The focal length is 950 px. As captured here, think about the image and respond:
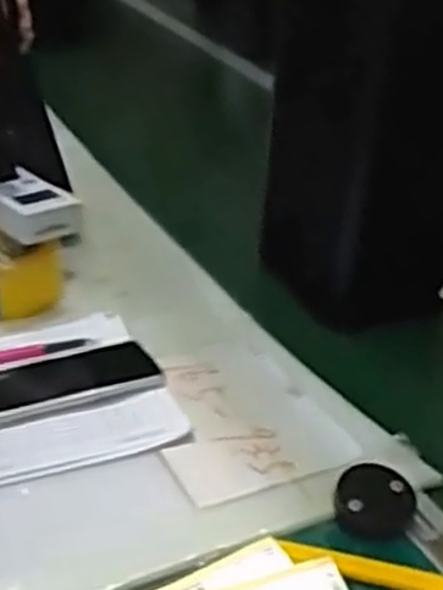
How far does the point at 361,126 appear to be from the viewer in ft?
3.635

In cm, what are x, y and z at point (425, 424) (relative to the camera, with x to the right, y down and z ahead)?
(20.4, 13.0, 93.8)

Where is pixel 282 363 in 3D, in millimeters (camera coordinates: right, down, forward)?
(57, 65, 884)

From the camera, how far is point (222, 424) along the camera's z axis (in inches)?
30.58

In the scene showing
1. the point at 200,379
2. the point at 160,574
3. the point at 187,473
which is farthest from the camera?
the point at 200,379

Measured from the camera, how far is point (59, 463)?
72.6cm

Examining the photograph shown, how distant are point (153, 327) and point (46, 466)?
0.262 metres

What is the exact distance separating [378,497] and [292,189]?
0.593 metres

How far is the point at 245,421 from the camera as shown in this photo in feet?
2.578

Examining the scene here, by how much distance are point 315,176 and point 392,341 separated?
29.7 centimetres

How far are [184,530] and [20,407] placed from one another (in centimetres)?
20.1

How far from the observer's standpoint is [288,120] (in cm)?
112.8

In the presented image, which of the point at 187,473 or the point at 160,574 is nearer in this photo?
the point at 160,574

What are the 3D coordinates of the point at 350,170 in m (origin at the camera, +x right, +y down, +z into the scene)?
(0.155, -0.148, 1.161)

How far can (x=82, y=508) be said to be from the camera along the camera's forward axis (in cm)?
68.4

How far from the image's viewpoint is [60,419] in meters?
0.777

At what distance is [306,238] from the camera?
1.243 m

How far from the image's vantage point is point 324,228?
123.0cm

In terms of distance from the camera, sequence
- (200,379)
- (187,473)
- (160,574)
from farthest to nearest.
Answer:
(200,379) > (187,473) > (160,574)

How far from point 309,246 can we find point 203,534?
647mm

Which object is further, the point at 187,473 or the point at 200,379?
the point at 200,379

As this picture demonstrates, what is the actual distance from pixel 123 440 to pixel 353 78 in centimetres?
51.2
